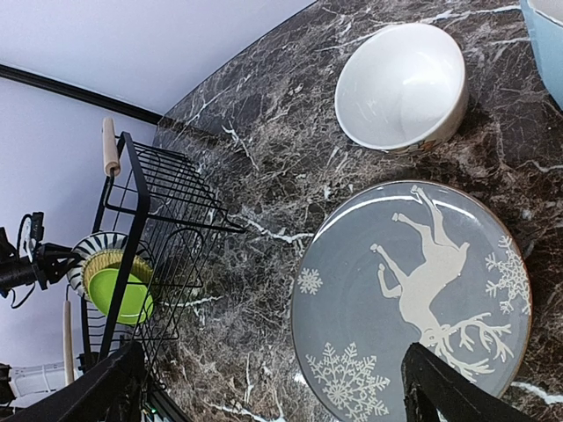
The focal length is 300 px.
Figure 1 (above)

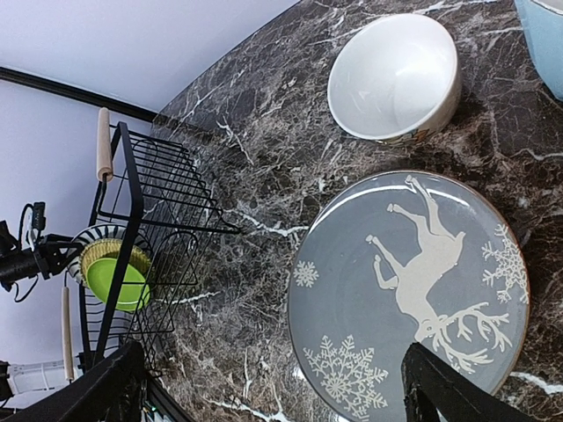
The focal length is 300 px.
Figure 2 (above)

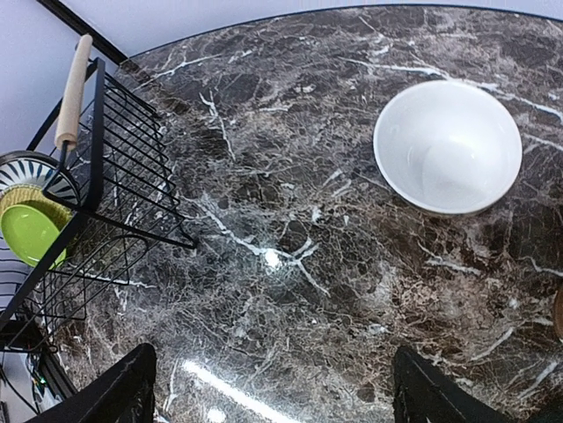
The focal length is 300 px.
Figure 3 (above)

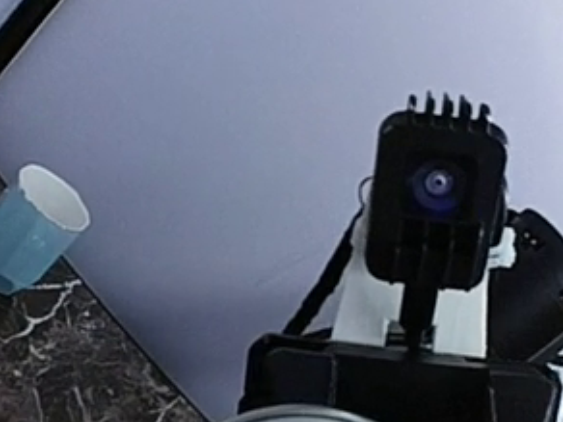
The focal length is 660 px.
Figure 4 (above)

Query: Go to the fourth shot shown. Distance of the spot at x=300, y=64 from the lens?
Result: 738 millimeters.
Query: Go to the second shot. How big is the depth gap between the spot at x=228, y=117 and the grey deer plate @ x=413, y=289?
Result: 288 millimeters.
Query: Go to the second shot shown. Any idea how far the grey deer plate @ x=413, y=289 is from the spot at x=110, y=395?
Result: 211 millimeters.
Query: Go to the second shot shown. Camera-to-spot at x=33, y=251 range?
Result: 455 millimeters.
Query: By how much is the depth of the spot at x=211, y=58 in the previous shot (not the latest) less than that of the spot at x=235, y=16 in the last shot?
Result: 274 millimeters.
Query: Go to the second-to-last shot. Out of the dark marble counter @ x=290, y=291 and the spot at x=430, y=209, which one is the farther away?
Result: The dark marble counter @ x=290, y=291.
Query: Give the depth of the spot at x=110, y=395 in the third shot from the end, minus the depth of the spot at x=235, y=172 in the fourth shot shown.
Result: -699 millimeters.
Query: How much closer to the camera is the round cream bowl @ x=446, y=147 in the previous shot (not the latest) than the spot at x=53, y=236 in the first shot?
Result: 478 millimeters.
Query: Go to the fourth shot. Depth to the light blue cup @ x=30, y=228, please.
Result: 560 millimeters.
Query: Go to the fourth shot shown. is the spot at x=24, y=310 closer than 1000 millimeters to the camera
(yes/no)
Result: Yes.
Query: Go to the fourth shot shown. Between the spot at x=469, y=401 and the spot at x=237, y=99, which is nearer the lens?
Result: The spot at x=469, y=401.
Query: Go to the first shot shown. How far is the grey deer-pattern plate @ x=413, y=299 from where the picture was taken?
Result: 211 millimeters.
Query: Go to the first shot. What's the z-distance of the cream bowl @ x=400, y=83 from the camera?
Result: 243 millimeters.
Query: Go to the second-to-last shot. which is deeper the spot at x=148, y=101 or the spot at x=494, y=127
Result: The spot at x=148, y=101.
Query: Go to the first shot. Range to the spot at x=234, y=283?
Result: 405 millimeters.
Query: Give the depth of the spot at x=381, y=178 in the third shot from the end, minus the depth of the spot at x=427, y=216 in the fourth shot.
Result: 50 millimeters.
